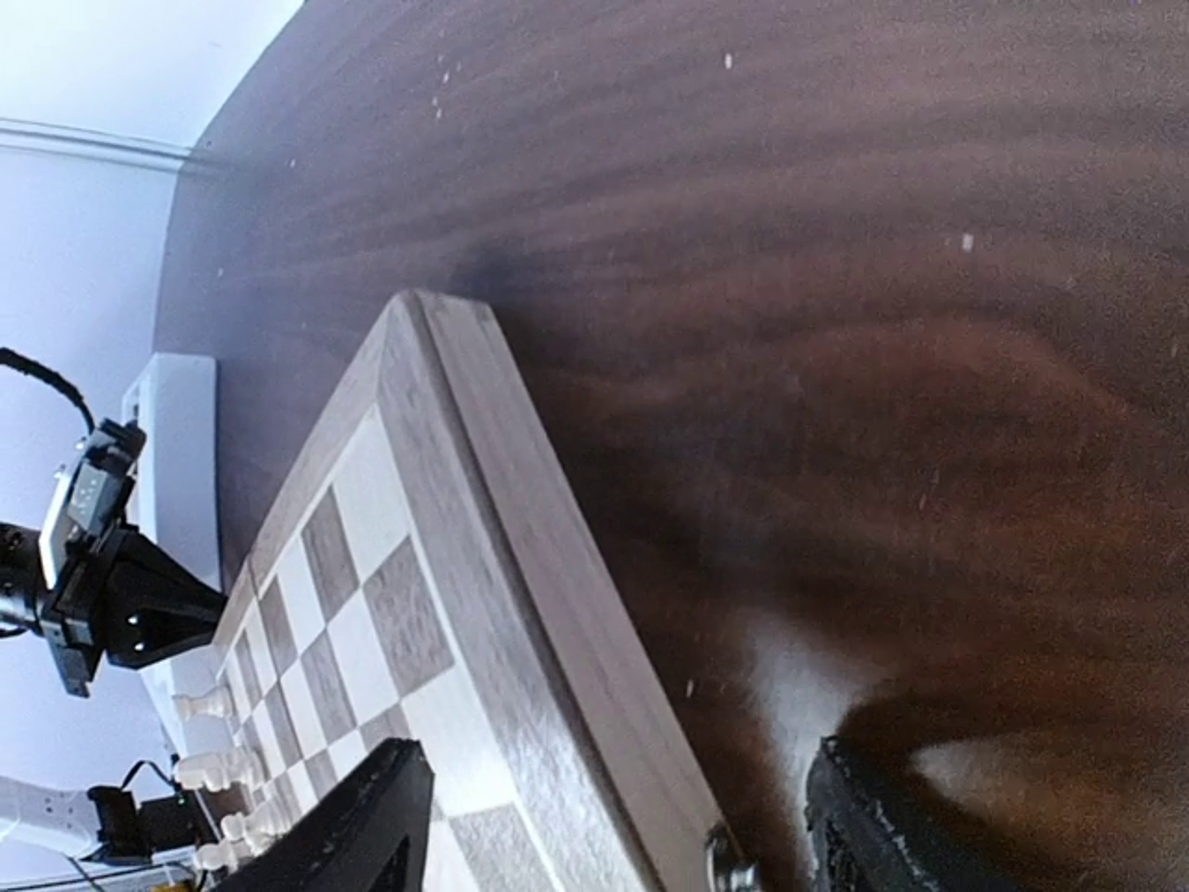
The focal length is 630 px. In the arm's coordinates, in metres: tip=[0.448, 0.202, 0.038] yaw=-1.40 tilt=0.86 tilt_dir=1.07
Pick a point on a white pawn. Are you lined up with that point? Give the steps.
White pawn: at (216, 705)
Where the gripper would land if it went straight down: (613, 778)
Error right in the picture: about -0.263 m
Error up in the picture: about -0.061 m (as if seen from straight overhead; perspective puts the point's pixel above the landing spot)
Picture right, in the arm's axes = (cos(yaw), sin(yaw)) = (cos(-1.40), sin(-1.40)) = (0.170, -0.985)
Picture up, in the arm's axes = (-sin(yaw), cos(yaw)) = (0.985, 0.170)
Move = error right * picture right + error up * picture up = -0.263 * (0.170, -0.985) + (-0.061) * (0.985, 0.170) = (-0.105, 0.249) m
Target = tip + move = (0.448, 0.202) + (-0.105, 0.249) = (0.343, 0.451) m
Distance to move = sqrt((-0.105)^2 + 0.249^2) = 0.270 m
Lined up (within 0.02 m)? 0.270 >= 0.02, so no
